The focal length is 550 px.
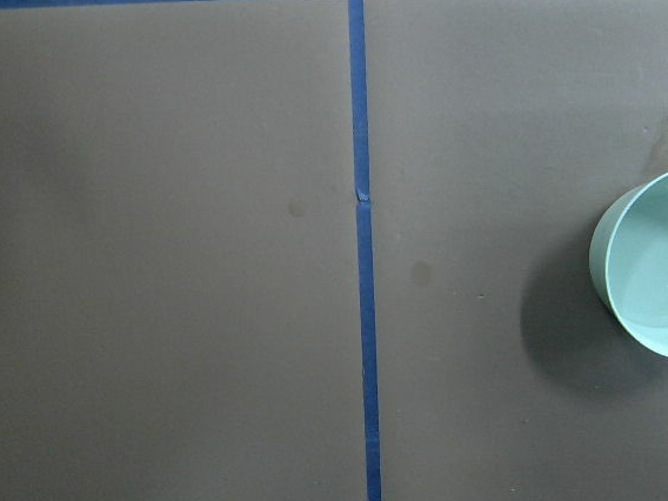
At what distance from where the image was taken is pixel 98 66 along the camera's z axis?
0.34 m

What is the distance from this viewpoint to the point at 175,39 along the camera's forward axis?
34.0 centimetres

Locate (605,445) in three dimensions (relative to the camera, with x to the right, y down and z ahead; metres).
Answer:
(0.187, 0.135, 0.377)

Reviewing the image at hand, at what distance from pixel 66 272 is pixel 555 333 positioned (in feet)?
1.06

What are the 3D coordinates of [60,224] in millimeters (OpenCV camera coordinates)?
(-174, -17, 351)

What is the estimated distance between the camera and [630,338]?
0.37 metres

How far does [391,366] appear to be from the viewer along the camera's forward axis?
367 mm

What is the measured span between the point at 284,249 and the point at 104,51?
0.17 meters

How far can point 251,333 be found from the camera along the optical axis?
362 millimetres

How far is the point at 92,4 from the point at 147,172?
0.11 m

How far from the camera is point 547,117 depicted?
351 mm

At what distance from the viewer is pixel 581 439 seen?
14.79 inches

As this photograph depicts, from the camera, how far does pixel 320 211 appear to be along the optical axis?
0.35 meters

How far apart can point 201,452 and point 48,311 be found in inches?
5.37

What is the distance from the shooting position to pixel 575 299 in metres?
0.36

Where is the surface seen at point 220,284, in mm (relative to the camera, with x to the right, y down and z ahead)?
(-74, 22, 358)

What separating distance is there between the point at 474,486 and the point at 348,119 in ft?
0.86

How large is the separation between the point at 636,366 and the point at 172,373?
313 mm
